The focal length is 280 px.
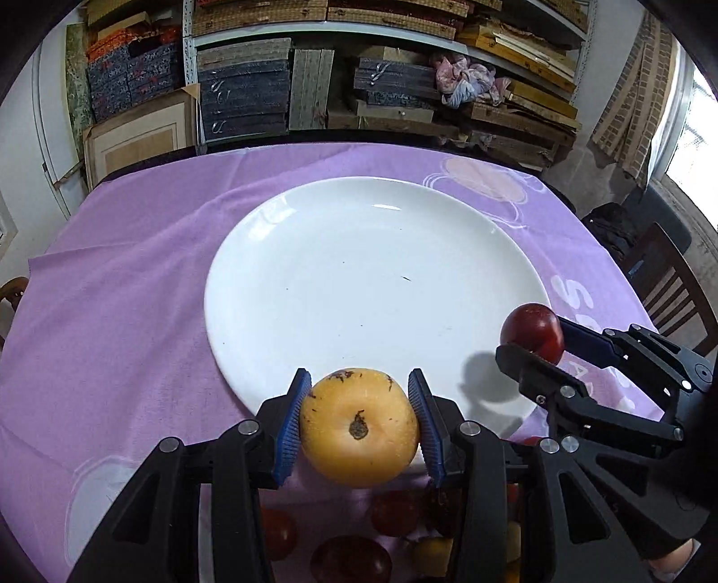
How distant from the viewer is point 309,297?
204 mm

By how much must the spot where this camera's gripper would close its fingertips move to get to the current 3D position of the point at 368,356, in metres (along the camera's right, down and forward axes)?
(0.006, -0.001, 0.049)

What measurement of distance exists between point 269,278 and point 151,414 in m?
0.134

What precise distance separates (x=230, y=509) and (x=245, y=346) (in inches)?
4.48

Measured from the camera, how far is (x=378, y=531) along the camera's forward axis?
11.6 cm

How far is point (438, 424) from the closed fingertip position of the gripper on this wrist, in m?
0.057

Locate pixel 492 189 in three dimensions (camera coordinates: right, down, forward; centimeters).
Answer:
(21.0, -18.5, 37.5)

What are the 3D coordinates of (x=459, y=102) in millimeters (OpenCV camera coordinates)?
(416, -854, 872)

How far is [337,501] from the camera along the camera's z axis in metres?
0.127

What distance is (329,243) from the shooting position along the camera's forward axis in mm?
238

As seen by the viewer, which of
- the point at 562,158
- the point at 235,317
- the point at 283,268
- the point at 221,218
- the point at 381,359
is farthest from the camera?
the point at 562,158

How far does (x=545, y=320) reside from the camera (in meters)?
0.140

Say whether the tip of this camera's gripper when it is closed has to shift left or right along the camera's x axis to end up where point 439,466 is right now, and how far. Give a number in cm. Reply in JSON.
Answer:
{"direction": "right", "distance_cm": 2.2}

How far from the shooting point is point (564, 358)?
7.62 inches

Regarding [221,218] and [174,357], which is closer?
[174,357]

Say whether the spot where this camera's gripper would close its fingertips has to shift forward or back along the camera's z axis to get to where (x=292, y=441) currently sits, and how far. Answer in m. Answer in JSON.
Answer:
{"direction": "back", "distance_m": 0.045}

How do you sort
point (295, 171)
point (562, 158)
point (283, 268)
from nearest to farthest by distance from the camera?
point (283, 268), point (295, 171), point (562, 158)

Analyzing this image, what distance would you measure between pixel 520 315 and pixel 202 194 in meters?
0.363

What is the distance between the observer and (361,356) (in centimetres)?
17.9

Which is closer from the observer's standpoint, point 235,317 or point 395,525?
point 395,525

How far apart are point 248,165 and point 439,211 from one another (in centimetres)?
27.7

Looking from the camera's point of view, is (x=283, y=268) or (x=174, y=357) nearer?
(x=174, y=357)

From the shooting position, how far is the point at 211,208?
24.0cm

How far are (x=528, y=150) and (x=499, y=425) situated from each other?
4.929ft

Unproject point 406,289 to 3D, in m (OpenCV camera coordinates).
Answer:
(0.037, -0.013, 0.218)

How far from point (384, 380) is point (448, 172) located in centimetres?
39.3

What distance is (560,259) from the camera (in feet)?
0.949
